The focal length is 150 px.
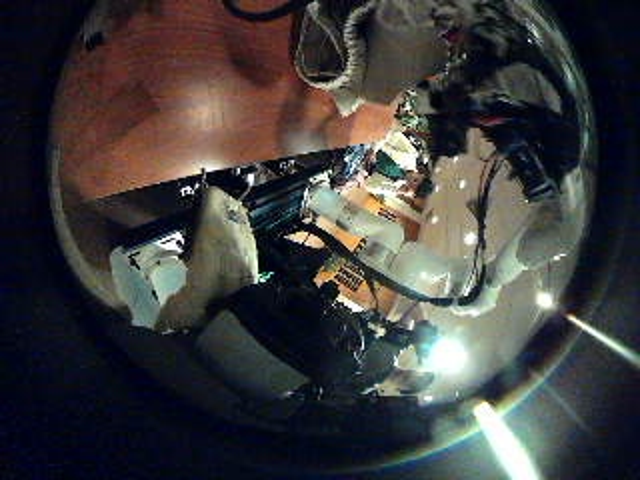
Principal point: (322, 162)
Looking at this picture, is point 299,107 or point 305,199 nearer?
point 299,107

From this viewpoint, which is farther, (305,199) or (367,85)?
(305,199)

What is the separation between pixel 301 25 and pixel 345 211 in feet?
1.533

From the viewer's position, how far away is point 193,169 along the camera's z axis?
0.130 m

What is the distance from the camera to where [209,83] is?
0.110 meters

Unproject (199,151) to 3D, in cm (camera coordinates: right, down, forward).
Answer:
(-12.8, -1.1, 12.9)

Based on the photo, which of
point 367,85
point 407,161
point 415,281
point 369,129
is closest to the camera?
point 367,85

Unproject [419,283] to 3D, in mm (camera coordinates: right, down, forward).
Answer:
(246, 308, 272)

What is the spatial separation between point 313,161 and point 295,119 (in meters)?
0.738

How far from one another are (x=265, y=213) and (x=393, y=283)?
1.199 ft

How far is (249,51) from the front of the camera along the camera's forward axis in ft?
0.405

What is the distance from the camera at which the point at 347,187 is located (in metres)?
0.970

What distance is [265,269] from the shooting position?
35.3 centimetres

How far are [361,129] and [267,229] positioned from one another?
41.0 cm

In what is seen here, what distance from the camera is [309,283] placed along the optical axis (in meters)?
0.283

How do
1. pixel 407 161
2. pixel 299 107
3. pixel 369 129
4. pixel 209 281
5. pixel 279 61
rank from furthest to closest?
1. pixel 407 161
2. pixel 369 129
3. pixel 299 107
4. pixel 279 61
5. pixel 209 281

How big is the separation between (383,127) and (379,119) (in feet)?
0.406

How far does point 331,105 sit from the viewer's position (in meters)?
0.285

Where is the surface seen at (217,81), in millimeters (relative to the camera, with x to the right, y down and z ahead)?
(-101, -78, 115)

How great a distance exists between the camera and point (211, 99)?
118 mm

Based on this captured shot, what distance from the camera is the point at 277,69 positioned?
161 millimetres

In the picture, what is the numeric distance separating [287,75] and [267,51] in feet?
0.141

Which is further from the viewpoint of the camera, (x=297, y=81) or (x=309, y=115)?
(x=309, y=115)
